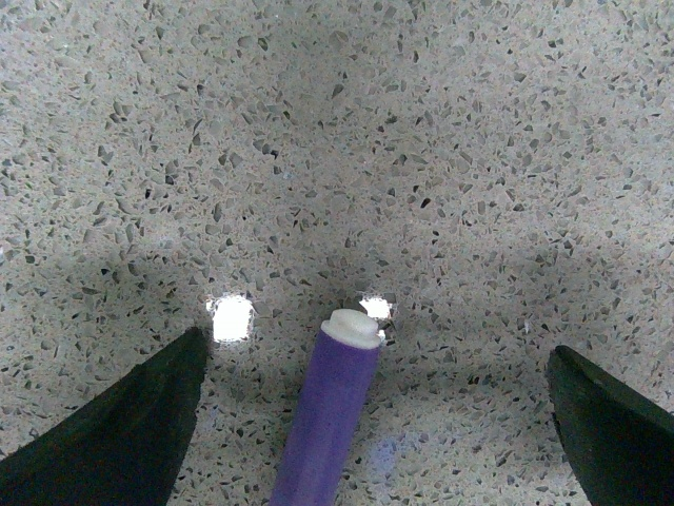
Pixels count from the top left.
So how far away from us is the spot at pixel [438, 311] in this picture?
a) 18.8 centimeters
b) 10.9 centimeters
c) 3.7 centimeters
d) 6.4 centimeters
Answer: b) 10.9 centimeters
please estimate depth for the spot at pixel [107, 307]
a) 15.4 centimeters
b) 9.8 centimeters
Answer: b) 9.8 centimeters
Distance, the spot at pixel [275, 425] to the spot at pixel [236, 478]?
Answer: 1.7 centimeters.
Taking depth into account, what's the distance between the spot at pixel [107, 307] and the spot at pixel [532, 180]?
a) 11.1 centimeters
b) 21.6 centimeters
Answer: a) 11.1 centimeters
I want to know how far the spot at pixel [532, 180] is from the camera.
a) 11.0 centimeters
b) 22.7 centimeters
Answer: a) 11.0 centimeters
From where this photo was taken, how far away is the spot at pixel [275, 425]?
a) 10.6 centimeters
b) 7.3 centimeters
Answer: a) 10.6 centimeters
